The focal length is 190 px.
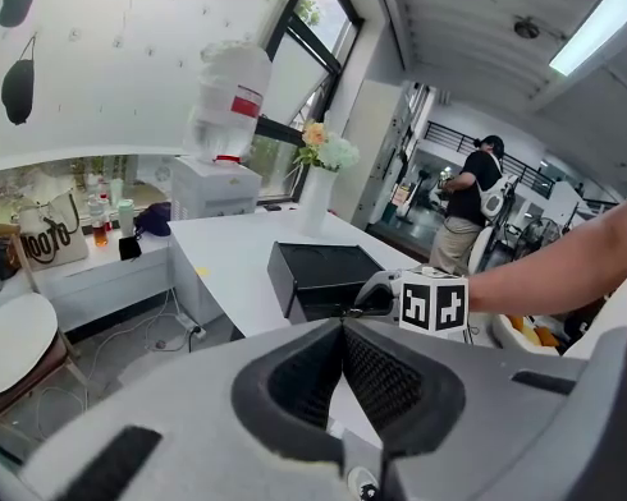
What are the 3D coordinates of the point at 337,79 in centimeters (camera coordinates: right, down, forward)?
(20.3, -178.6, 155.5)

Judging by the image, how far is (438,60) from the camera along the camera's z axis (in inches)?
63.22

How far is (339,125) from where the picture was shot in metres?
1.71

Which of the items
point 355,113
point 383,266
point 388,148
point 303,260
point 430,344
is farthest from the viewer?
point 388,148

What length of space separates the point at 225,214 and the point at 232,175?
0.17 meters

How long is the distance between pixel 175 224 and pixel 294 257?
35.9 centimetres

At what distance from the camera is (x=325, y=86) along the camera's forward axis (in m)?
1.59

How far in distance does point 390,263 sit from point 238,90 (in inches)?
33.73

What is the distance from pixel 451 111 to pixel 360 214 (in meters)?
3.87

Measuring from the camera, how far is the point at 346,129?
1.69m

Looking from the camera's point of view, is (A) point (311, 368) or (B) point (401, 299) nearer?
(A) point (311, 368)

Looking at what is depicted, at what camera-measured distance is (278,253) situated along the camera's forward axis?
400mm

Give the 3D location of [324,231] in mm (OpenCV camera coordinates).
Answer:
(42, -72, 748)

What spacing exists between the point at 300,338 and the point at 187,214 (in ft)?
2.79

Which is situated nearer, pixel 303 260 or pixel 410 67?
pixel 303 260

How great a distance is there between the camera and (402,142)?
2130 millimetres

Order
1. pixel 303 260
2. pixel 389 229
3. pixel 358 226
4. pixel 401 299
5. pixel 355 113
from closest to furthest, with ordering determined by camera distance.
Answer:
pixel 401 299
pixel 303 260
pixel 355 113
pixel 358 226
pixel 389 229

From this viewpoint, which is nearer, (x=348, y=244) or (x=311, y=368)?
(x=311, y=368)

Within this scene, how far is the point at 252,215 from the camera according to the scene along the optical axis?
2.239 ft

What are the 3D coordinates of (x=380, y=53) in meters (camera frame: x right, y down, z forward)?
(0.673, -2.135, 1.368)

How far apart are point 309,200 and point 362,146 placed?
1.41 metres

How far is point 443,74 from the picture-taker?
5.780 feet

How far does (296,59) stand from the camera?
46.92 inches
